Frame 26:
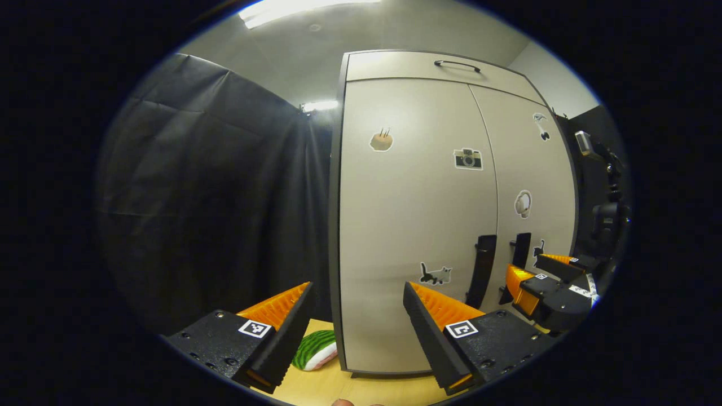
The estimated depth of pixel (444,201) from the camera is 24.4 centimetres.
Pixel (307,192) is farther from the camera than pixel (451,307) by 84.1 centimetres.
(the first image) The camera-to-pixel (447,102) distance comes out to 24.2 centimetres.
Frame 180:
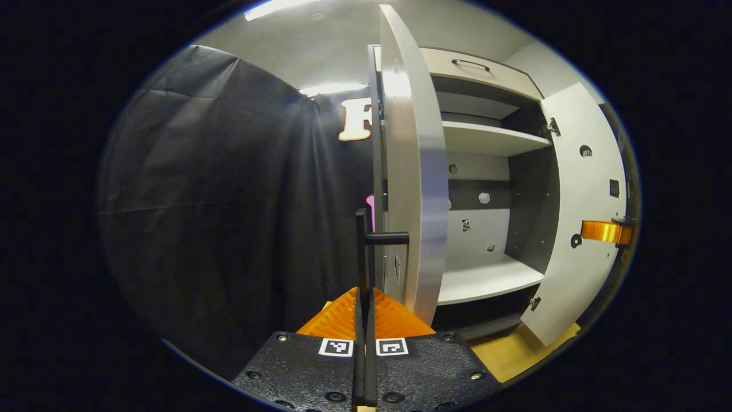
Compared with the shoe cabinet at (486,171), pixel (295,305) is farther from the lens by 20.8 centimetres.
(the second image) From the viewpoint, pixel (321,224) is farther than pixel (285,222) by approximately 19.5 centimetres.
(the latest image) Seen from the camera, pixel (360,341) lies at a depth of 6.2 centimetres.
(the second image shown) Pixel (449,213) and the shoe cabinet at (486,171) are 23.3 centimetres apart.
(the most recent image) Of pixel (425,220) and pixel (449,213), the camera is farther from pixel (449,213).
